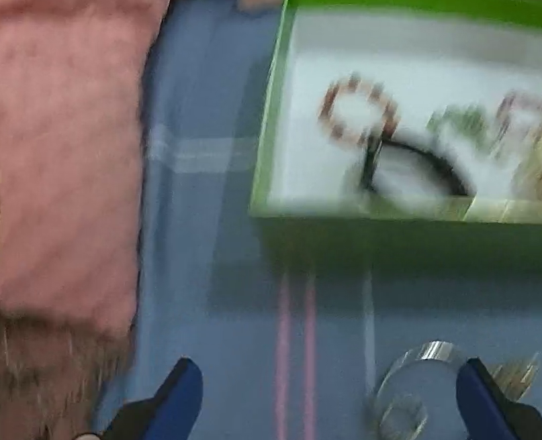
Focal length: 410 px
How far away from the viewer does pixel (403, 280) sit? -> As far as I can tell, pixel (403, 280) is 21.8 centimeters from the camera.
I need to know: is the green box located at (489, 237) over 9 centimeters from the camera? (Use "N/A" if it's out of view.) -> yes
